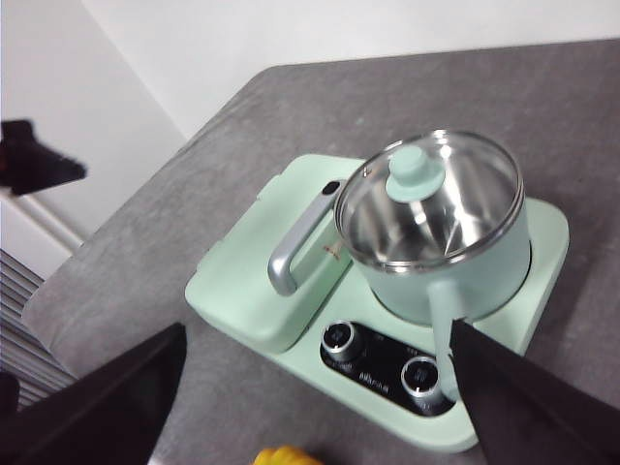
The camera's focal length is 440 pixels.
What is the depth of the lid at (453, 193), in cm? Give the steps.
Real span ≈ 15.3 cm
Opposite edges: (337, 228), (519, 174)
Apparent span = √((519 − 337)² + (228 − 174)²) = 190 px
Depth = focal length × real span ÷ apparent span = 440 × 15.3 ÷ 190 = 35.4 cm
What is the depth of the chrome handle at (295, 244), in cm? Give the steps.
Real span ≈ 11.0 cm
Opposite edges: (275, 290), (318, 193)
Apparent span = √((318 − 275)² + (290 − 193)²) = 106 px
Depth = focal length × real span ÷ apparent span = 440 × 11.0 ÷ 106 = 45.7 cm
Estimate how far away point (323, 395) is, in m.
0.45
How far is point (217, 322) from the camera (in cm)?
47.3
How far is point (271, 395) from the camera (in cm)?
47.0
